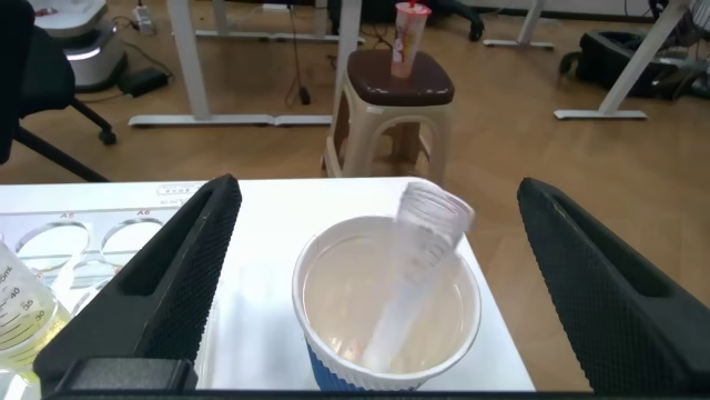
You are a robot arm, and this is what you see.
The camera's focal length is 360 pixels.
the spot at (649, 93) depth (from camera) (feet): 7.1
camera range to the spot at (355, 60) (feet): 3.5
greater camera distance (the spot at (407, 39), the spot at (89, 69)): spot at (89, 69)
